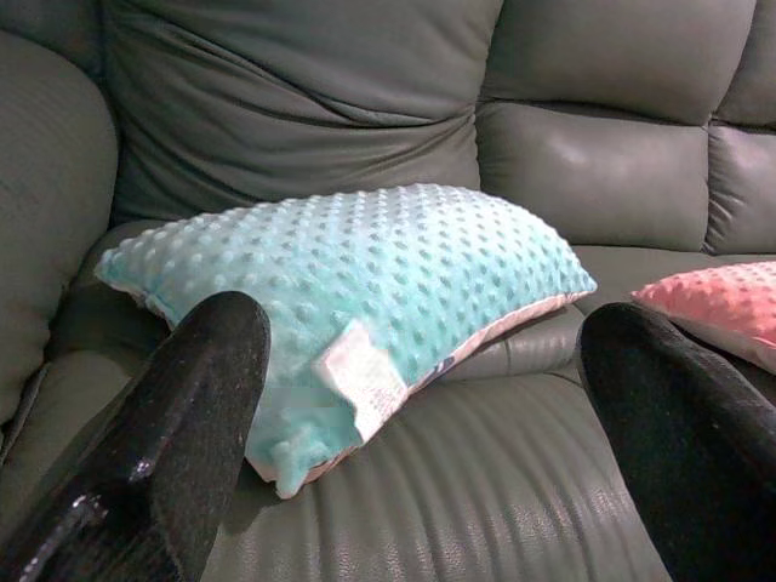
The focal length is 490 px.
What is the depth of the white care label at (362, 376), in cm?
28.2
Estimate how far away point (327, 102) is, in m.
0.596
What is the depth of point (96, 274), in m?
0.362
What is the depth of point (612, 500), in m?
0.334
